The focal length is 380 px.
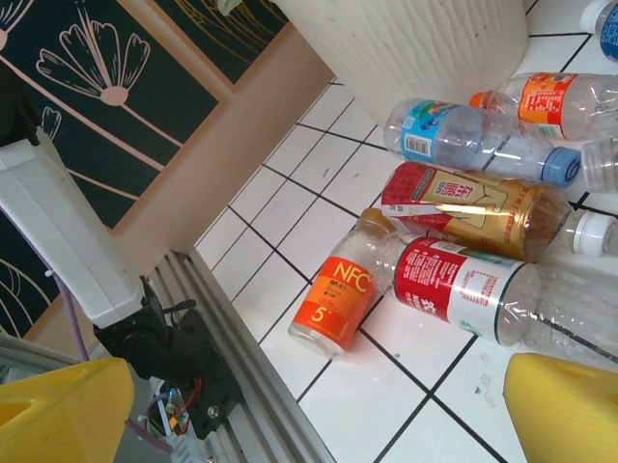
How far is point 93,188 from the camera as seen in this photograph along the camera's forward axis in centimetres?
65.3

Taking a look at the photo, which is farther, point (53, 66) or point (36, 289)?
point (36, 289)

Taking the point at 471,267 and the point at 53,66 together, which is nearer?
the point at 471,267

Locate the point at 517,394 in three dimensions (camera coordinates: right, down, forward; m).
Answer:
(0.048, 0.037, 0.088)

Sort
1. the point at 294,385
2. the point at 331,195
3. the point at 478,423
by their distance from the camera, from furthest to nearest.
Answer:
the point at 331,195 → the point at 294,385 → the point at 478,423

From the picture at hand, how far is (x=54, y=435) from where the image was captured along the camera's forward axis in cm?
6.7

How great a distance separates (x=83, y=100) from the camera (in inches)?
23.67

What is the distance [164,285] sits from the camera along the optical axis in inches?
27.30

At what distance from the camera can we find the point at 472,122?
1.160 ft

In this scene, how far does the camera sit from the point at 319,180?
1.866 ft

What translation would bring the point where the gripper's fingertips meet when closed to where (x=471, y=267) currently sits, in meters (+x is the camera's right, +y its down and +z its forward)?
(0.117, -0.011, 0.184)

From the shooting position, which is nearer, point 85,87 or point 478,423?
point 478,423

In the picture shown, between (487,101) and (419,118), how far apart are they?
0.073 meters

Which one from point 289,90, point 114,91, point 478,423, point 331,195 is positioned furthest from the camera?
point 289,90

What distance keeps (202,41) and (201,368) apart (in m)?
0.540

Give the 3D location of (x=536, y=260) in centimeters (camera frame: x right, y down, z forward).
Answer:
(17.7, 2.0, 29.4)

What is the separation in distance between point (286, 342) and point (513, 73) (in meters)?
0.408

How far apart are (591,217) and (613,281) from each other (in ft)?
0.172

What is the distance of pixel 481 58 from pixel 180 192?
552 millimetres

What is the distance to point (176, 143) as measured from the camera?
0.695m

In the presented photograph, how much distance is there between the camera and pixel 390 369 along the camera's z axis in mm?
342

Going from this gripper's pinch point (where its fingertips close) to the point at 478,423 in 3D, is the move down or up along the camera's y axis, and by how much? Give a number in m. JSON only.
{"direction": "down", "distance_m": 0.104}

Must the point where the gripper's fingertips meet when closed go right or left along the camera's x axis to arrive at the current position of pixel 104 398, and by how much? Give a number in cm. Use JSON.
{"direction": "left", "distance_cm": 4.7}

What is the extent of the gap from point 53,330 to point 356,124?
65.4 centimetres

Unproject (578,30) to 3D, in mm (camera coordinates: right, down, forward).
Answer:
(296, -225, 414)

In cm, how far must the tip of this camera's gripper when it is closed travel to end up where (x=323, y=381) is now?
30.7

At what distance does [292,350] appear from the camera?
1.391 feet
